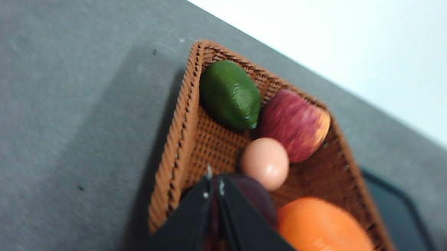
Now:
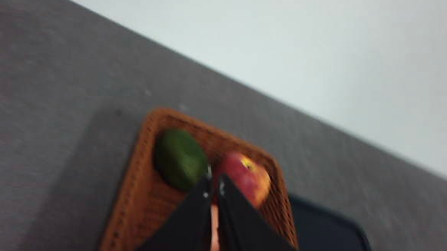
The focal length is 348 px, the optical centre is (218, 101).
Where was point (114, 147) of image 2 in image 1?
[154, 81]
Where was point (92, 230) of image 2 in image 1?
[140, 152]
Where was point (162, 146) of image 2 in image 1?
[211, 76]
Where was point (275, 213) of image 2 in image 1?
[335, 155]
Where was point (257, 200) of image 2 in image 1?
[318, 137]
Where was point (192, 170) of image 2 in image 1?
[246, 102]
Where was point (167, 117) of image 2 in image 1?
[211, 50]
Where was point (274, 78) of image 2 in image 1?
[307, 45]
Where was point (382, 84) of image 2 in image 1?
[420, 53]
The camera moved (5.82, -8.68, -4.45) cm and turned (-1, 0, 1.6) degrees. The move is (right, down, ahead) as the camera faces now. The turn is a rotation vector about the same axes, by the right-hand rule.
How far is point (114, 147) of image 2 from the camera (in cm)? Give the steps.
Same point in image 1: (154, 81)
Lens distortion: small
Without the rotation = (154, 81) rotated by (1, 0, -1.6) degrees = (153, 77)
Shift in y = 77 - 147 = -70 px
Pixels from centre = 77 - 101 = -24 px
Depth = (focal length × move down - pixels from centre × move ahead) / shift = (348 × (-8.68) - (-24) × (-4.45)) / (-70) = (-3020.64 - 106.8) / (-70) = -3127.44 / (-70) = 44.7 cm
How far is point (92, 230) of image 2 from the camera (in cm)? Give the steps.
Same point in image 1: (140, 152)
Lens distortion: small
Without the rotation = (140, 152) rotated by (1, 0, -1.6) degrees = (142, 148)
Shift in y = 148 - 230 = -82 px
Pixels from centre = 148 - 101 = 47 px
Depth = (focal length × move down - pixels from centre × move ahead) / shift = (348 × (-8.68) - 47 × (-4.45)) / (-82) = (-3020.64 - (-209.15)) / (-82) = -2811.49 / (-82) = 34.3 cm
